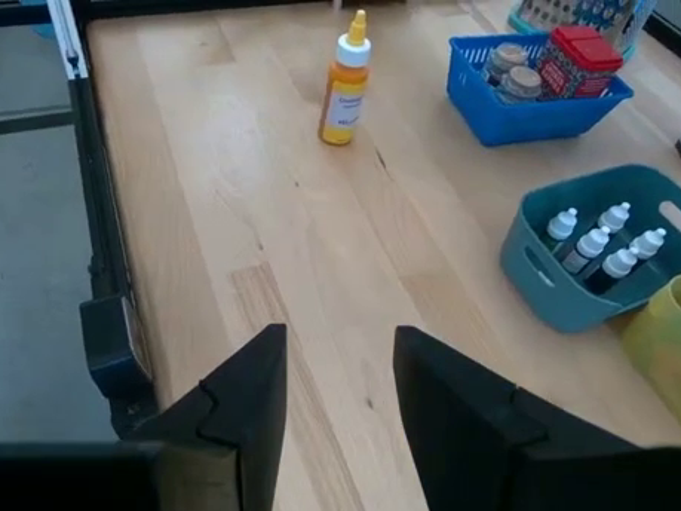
Prompt: What three-part shift, in the hand's frame, reaches the orange bottle at pixel <353, 51> (m)? Just the number. Positive means right and up and forward.
Response: [0.032, 0.080, 0.324]

Prompt: Forward gap along the approach axis between gripper tips and the white cap at pixel <614, 217> (m)? Just the number.
Response: 0.276

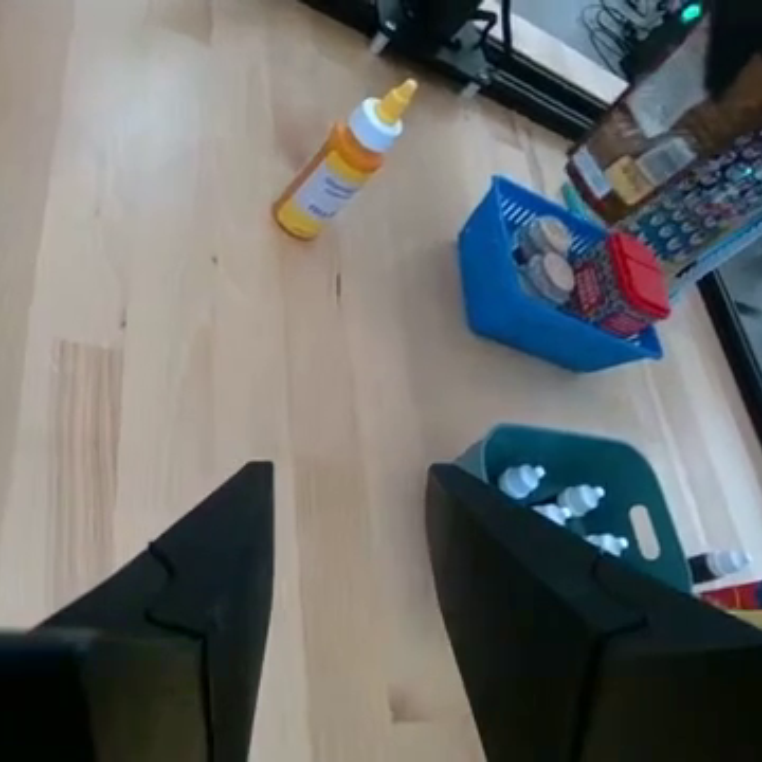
Prompt: Forward gap along the approach axis between gripper tips and the small white bottle at pixel <519, 479> (m)? Just the number.
Response: 0.251

